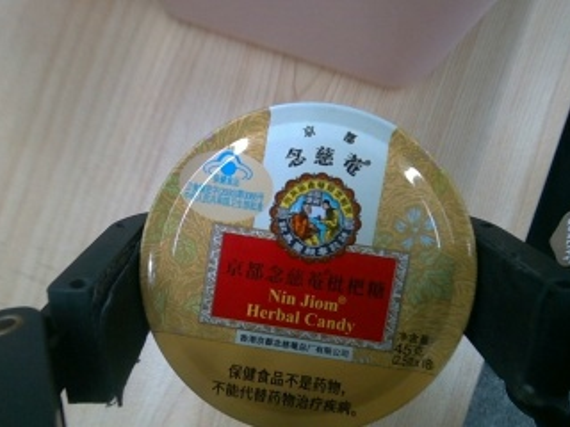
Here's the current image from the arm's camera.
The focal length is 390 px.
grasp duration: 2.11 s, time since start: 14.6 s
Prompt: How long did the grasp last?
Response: The grasp lasted 2.11 s.

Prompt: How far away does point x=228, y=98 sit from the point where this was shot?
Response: 0.194m

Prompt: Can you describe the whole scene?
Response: A gripper with two black fingers holds a round, mostly gold tin labelled Nin Jiom Herbal Candy. Behind it is a light wood-look surface, with part of a pale pink object at the top of the view.

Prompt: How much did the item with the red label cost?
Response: I can't tell its price from the photo.

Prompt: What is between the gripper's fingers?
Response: A round candy tin.

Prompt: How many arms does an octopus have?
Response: An octopus has eight arms.

